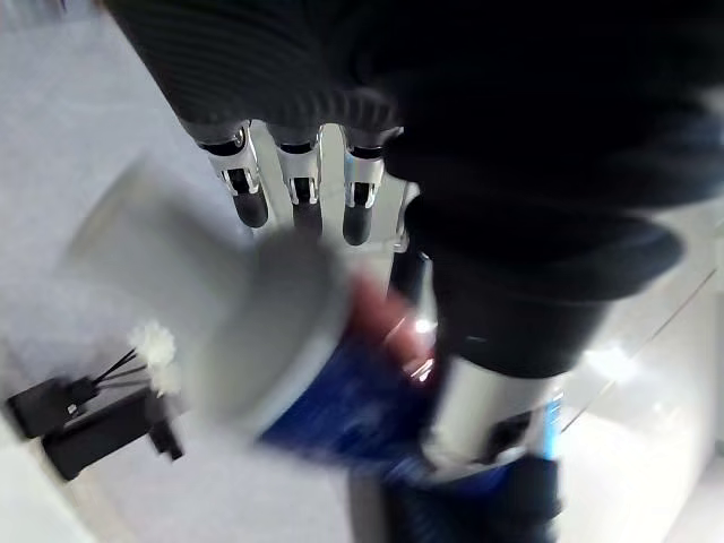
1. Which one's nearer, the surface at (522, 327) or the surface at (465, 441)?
surface at (522, 327)
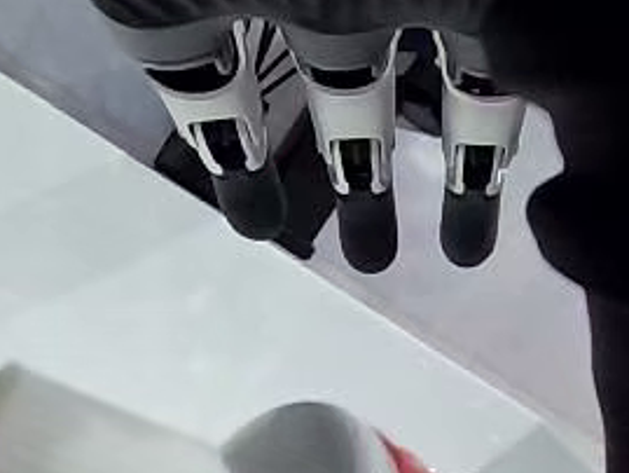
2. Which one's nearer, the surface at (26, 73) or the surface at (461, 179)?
surface at (461, 179)
